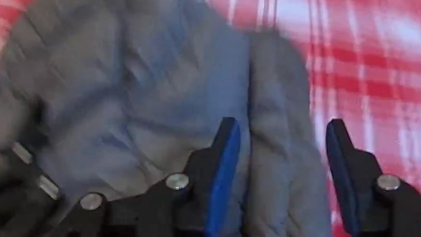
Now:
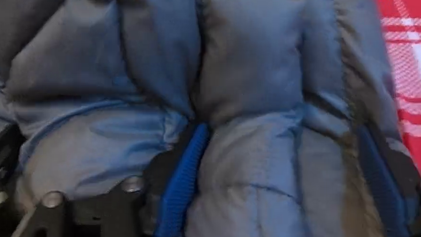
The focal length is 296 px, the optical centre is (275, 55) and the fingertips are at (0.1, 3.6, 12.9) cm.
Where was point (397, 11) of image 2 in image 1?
[360, 88]
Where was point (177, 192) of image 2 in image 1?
[222, 188]
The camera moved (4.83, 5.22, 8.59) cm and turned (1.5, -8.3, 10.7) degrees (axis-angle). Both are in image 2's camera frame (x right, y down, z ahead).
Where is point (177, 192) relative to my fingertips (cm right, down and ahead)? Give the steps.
In image 1: (222, 188)
Lens distortion: too large to triangulate
Depth by eye ≈ 8.1 cm
Right of the camera ≈ -3.0 cm
Down from the camera ≈ 4.3 cm
From the fingertips = (right, down, depth) - fingertips = (-3.0, 4.3, 8.1) - (0.1, 3.6, 12.9) = (-3.1, 0.7, -4.8) cm
Between the fingers? maybe
